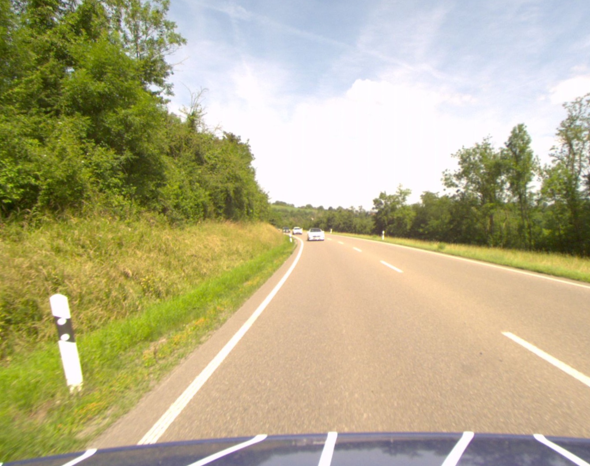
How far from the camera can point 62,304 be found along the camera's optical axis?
7.48 meters

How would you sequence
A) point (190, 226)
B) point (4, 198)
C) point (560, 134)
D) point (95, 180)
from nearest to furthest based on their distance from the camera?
point (4, 198), point (95, 180), point (190, 226), point (560, 134)

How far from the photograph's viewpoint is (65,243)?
10.1 m

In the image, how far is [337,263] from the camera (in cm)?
1784

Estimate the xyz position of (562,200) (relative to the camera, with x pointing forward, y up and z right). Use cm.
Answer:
(3775, 324, 2697)

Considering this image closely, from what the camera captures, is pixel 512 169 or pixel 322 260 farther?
pixel 512 169

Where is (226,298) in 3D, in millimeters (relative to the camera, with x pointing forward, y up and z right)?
(9854, -1571, -1567)

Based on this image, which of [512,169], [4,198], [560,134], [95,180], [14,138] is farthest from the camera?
[512,169]

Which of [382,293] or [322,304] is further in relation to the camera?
[382,293]

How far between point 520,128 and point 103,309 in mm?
49125

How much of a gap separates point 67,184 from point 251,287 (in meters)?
5.51

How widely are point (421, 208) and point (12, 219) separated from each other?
2788 inches

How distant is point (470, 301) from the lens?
8.16 meters

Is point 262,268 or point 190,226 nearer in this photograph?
point 262,268

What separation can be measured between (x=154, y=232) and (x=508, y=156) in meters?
43.1

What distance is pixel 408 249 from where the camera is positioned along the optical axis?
86.5 feet

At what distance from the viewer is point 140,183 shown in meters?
16.0

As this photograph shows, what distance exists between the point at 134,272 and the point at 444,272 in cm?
956

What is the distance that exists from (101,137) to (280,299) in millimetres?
9583

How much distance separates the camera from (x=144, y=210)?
1652 centimetres

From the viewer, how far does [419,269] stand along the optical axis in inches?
568

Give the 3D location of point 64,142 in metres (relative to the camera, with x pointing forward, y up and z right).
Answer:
(10.75, 2.25, -5.70)

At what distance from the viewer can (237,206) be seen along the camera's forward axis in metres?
34.1
